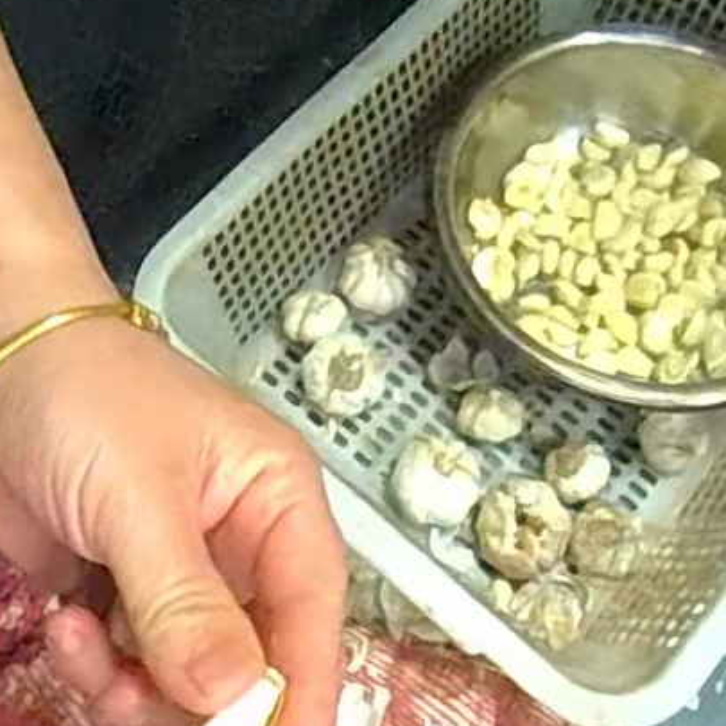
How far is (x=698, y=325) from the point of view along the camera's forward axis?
74.3 cm

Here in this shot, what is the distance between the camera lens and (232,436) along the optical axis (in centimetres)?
26.3

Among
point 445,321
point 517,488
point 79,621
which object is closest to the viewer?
point 79,621

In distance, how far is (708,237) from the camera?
77.2 cm

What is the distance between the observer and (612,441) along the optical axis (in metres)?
0.726

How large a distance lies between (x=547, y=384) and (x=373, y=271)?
140 millimetres

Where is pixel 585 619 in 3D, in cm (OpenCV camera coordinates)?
(13.7, 15.8, 68.2)

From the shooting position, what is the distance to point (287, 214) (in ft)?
2.258

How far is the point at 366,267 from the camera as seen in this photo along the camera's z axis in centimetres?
73.0

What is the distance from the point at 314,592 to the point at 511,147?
1.974 feet

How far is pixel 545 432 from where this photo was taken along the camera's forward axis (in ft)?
2.419

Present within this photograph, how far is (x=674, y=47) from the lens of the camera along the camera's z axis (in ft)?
2.398

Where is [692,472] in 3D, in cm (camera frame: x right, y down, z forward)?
(21.3, 7.0, 71.2)

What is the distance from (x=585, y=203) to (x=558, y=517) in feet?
0.791

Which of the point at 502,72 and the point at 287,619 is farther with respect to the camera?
the point at 502,72

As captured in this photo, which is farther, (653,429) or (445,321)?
(445,321)

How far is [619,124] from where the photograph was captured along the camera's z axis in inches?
31.63

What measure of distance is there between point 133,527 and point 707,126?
66.4 centimetres

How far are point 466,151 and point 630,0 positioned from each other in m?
0.164

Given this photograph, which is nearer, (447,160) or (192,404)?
(192,404)

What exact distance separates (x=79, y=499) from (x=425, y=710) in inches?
15.16

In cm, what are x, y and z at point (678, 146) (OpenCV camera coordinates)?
(23.0, -15.9, 78.8)

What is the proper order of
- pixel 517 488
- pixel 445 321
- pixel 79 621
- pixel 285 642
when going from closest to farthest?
1. pixel 285 642
2. pixel 79 621
3. pixel 517 488
4. pixel 445 321
